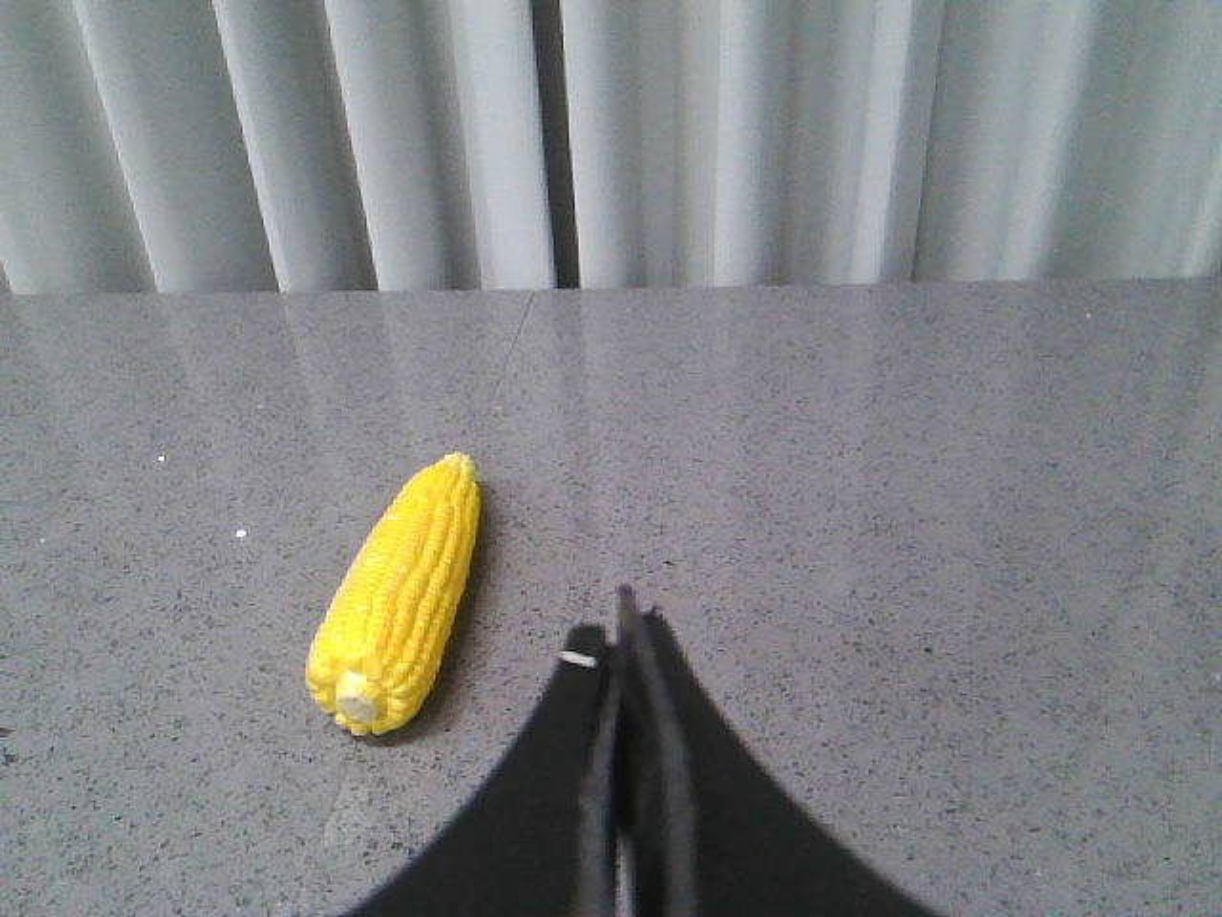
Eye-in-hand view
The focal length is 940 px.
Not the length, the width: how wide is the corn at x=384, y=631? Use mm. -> 48
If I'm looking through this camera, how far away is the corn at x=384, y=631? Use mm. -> 369
